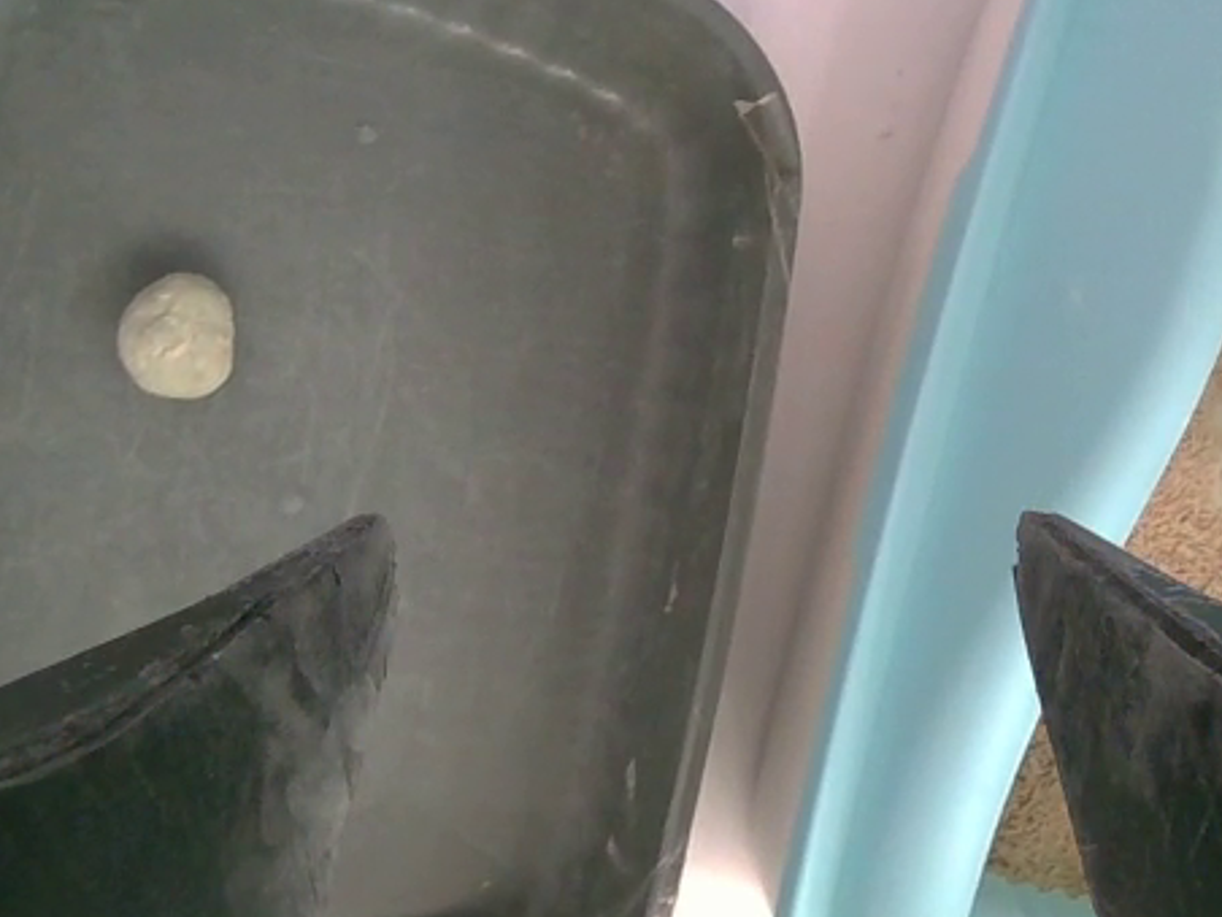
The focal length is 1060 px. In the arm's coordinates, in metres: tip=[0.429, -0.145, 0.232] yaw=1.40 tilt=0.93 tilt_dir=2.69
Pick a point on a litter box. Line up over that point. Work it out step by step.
Litter box: at (1104, 169)
Where the gripper would land: (490, 470)
Error right in the image ~ 0.160 m
Error up in the image ~ 0.088 m
Image right, in the arm's axes = (cos(yaw), sin(yaw)) = (cos(1.40), sin(1.40)) = (0.170, 0.985)
Image up, in the arm's axes = (-sin(yaw), cos(yaw)) = (-0.985, 0.170)
Move = error right * image right + error up * image up = 0.160 * (0.170, 0.985) + 0.088 * (-0.985, 0.170) = (-0.059, 0.173) m
Goal = tip + move = (0.429, -0.145) + (-0.059, 0.173) = (0.370, 0.028) m
Distance to move = sqrt((-0.059)**2 + 0.173**2) = 0.183 m
Lined up to begin with (within 0.02 m)? 0.183 >= 0.02, so no
